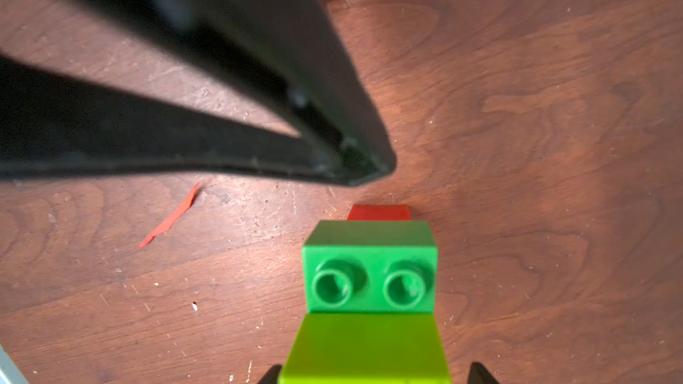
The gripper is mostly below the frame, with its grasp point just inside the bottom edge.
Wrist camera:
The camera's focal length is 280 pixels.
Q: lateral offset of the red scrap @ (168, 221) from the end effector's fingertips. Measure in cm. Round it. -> Left by 13 cm.
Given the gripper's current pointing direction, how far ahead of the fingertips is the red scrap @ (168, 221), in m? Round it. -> About 0.09 m.
